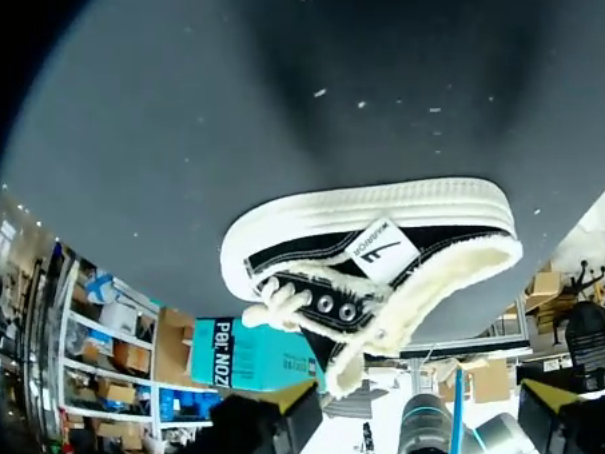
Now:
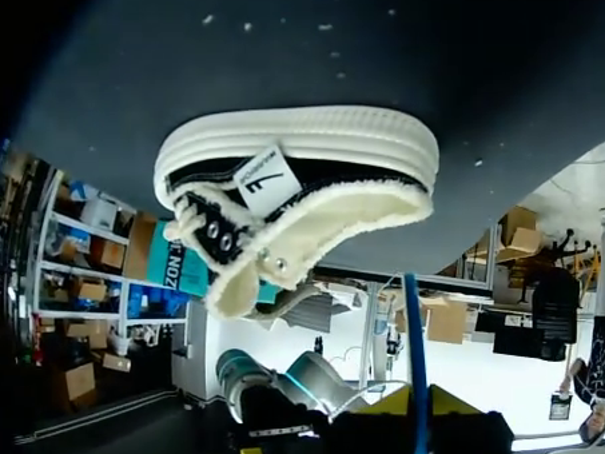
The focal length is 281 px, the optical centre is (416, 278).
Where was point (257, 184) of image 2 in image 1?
[374, 254]
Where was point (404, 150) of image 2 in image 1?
[494, 209]
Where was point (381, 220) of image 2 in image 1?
[474, 276]
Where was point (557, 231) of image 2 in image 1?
[572, 266]
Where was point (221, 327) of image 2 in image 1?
hidden
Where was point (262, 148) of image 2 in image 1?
[371, 222]
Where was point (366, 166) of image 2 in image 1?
[470, 226]
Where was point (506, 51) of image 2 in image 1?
[560, 120]
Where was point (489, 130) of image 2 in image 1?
[546, 182]
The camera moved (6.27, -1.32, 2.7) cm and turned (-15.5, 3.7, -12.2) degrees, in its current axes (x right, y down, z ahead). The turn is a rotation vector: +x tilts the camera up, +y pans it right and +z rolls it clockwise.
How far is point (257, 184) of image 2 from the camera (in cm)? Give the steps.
Same point in image 1: (374, 254)
Lens distortion: too large to triangulate
Depth by eye ≈ 13.7 cm
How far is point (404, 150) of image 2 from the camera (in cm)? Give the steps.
Same point in image 1: (494, 209)
Lens distortion: too large to triangulate
Depth by eye ≈ 14.3 cm
